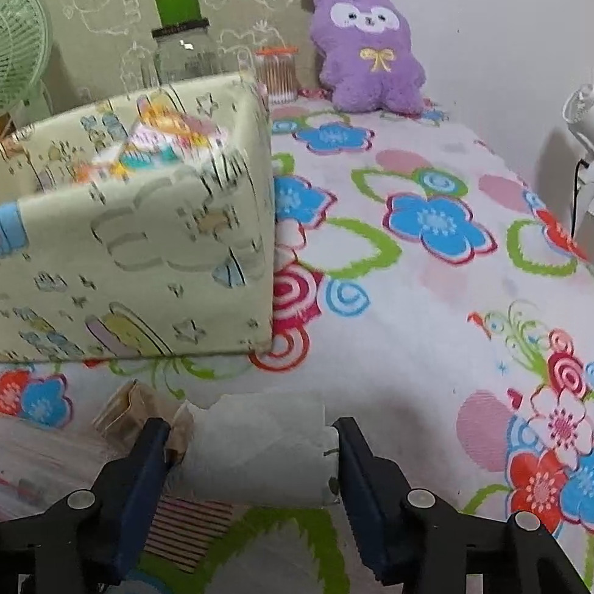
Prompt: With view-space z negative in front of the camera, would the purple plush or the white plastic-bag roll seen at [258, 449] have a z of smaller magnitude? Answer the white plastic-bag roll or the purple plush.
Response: the white plastic-bag roll

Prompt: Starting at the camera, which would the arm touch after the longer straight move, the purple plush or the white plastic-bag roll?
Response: the purple plush

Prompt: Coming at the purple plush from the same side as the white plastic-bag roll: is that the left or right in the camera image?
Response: left

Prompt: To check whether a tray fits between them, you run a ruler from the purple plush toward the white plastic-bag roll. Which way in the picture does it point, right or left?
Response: left

